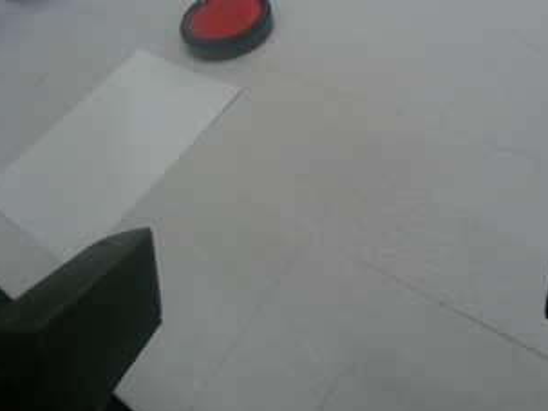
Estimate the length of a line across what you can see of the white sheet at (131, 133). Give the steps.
Physical span ≈ 14.6 cm
Opposite edges: (24, 229), (198, 74)
Span in the image = √((198 − 24)² + (229 − 74)²) = 233 px
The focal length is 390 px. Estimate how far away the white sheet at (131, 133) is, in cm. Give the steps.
Distance = focal length × physical span / span in the image = 390 × 14.6 / 233 = 24.4 cm
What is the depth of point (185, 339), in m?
0.180
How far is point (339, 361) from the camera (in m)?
0.165
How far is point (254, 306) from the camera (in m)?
0.183
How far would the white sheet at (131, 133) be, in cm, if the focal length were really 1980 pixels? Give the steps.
Distance = focal length × physical span / span in the image = 1980 × 14.6 / 233 = 124.1 cm
